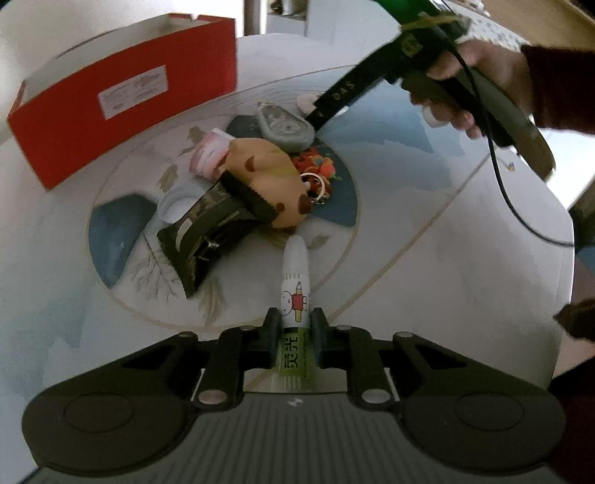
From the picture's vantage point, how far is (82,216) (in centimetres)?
20.4

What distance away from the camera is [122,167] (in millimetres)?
240

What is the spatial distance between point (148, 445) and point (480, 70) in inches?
11.33

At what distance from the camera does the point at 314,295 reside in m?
0.182

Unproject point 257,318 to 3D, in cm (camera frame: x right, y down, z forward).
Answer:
(-2.3, 4.5, 17.1)

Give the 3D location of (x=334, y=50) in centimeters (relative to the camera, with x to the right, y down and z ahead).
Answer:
(8.6, -41.5, 47.6)

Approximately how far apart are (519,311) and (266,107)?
0.329 metres

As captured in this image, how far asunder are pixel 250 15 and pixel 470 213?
10.878ft

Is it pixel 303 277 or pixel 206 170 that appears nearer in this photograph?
pixel 303 277

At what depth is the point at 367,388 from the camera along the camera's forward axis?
6.2 centimetres

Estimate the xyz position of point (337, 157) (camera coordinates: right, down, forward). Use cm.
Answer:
(4.3, -8.9, 26.3)

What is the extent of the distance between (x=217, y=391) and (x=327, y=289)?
13.1 centimetres

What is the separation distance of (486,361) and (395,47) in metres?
0.243

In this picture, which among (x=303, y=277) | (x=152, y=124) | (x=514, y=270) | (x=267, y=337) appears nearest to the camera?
(x=267, y=337)

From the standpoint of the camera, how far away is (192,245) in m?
0.165

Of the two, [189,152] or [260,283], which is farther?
[189,152]

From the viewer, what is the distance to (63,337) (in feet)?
0.473

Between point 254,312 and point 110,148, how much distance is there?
0.257 metres

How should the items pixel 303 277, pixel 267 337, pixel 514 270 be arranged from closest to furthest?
pixel 267 337 < pixel 303 277 < pixel 514 270

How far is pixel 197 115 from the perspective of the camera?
0.966 ft

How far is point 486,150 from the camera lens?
1.034 ft

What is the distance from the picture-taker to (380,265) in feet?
0.652

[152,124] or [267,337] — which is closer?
[267,337]
